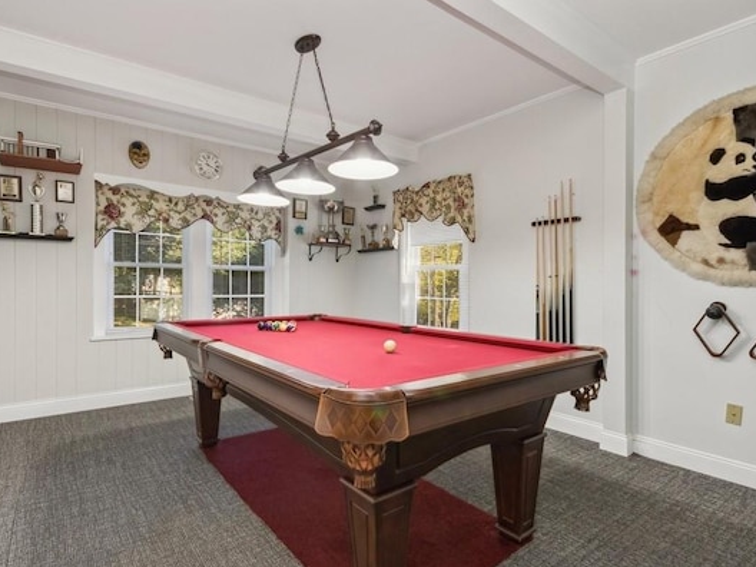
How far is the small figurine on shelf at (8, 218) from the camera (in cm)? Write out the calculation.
Edges: (6, 202), (8, 232)
True size ~ 23.6 cm
Apparent size = sqrt((8 - 6)**2 + (232 - 202)**2) = 30 px
Focal length ~ 440 px
Depth = focal length * true size / apparent size = 440 * 23.6 / 30 = 346.1 cm
